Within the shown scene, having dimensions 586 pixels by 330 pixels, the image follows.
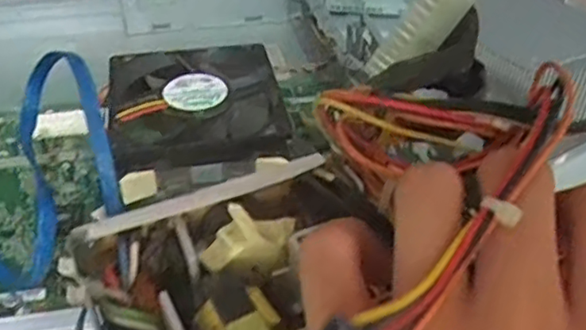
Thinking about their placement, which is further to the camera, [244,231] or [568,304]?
[244,231]

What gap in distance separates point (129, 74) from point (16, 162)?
104 mm

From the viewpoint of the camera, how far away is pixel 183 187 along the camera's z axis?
32.1 cm

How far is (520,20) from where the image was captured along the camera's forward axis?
1.849 feet

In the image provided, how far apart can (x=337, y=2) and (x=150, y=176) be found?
324 mm

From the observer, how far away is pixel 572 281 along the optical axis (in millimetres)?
149

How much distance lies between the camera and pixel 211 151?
316mm

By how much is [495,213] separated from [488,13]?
51.8 cm

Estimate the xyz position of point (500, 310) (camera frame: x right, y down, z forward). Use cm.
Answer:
(4.7, 3.3, 14.1)

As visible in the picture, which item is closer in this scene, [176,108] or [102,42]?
[176,108]

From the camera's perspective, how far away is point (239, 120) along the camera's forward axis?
33.9 cm

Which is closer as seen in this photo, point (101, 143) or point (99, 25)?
point (101, 143)

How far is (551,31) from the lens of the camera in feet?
1.727

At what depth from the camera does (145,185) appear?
0.308 m

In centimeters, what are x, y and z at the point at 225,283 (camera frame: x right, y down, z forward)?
(-2.2, 3.9, 20.5)

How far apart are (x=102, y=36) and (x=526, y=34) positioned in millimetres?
384

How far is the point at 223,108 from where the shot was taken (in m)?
0.331

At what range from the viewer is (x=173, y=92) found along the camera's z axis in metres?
0.338

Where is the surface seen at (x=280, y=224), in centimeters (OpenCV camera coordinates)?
(-0.4, 2.1, 22.5)

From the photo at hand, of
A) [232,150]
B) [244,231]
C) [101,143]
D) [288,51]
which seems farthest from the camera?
[288,51]

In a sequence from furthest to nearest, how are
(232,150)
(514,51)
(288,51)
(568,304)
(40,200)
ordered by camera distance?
1. (514,51)
2. (288,51)
3. (40,200)
4. (232,150)
5. (568,304)

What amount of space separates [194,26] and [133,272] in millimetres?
385

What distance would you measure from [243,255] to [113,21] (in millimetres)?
396
